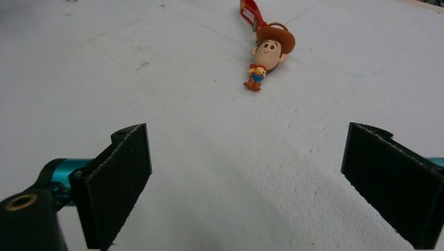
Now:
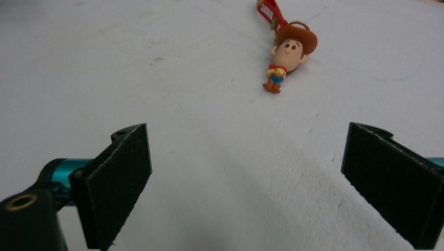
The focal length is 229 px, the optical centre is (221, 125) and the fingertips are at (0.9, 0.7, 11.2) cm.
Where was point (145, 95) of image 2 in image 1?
[131, 98]
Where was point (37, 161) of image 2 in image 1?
[32, 162]
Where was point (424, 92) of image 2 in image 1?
[398, 85]
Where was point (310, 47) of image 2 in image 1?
[288, 46]
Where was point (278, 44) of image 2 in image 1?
[258, 45]
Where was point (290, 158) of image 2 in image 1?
[269, 151]
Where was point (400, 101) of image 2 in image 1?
[375, 94]
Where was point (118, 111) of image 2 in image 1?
[108, 114]
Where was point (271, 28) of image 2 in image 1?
[253, 30]
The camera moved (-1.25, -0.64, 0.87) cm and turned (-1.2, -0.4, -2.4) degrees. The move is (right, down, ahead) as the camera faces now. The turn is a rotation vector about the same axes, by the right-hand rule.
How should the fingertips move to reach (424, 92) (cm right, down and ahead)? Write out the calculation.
Same point in image 1: (398, 85)
Lens distortion: small
With the camera's turn undone = (398, 85) rotated by (1.2, 0.4, 2.4) degrees = (403, 87)
Shift in x = 403 − 424 = -21 px
Pixels from centre = 403 − 221 = 182 px
Depth = (focal length × move right − pixels from centre × move ahead) / shift = (229 × (-1.25) − 182 × 0.87) / (-21) = (-286.25 − 158.34) / (-21) = -444.59 / (-21) = 21.2 cm
Right of the camera ≈ 19.0 cm
Down from the camera ≈ -3.0 cm
Offset = (right, down, depth) − fingertips = (19.0, -3.0, 21.2) − (0.9, 0.7, 11.2) = (18.1, -3.7, 10.0) cm
Would closing now pinch that exact spot? no
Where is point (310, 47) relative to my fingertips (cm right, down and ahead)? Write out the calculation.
Same point in image 1: (288, 46)
Lens distortion: small
With the camera's turn undone = (288, 46) rotated by (1.2, 0.4, 2.4) degrees = (294, 43)
Shift in x = 294 − 310 = -16 px
Pixels from centre = 294 − 221 = 73 px
Depth = (focal length × move right − pixels from centre × move ahead) / shift = (229 × (-1.25) − 73 × 0.87) / (-16) = (-286.25 − 63.51) / (-16) = -349.76 / (-16) = 21.9 cm
Right of the camera = (x − centre x) × depth / focal length = (310 − 221) × 21.9 / 229 = 8.5 cm
Down from the camera = (y − centre y) × depth / focal length = (47 − 125) × 21.9 / 229 = -7.5 cm
Offset = (right, down, depth) − fingertips = (8.5, -7.5, 21.9) − (0.9, 0.7, 11.2) = (7.6, -8.2, 10.7) cm
Would closing now pinch that exact spot? no
